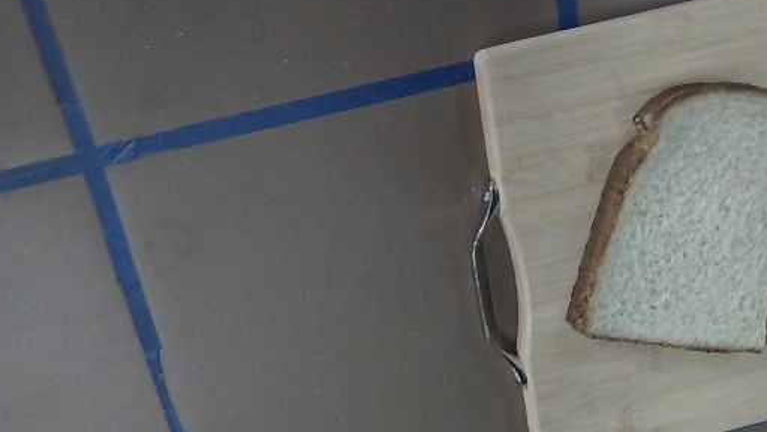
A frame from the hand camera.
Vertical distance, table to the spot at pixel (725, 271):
2.5 cm
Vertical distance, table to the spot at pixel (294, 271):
0.0 cm
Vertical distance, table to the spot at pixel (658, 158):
2.6 cm
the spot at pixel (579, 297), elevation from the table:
2.1 cm
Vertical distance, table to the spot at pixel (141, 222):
0.0 cm
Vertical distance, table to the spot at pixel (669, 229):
2.4 cm
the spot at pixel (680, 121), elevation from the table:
2.6 cm
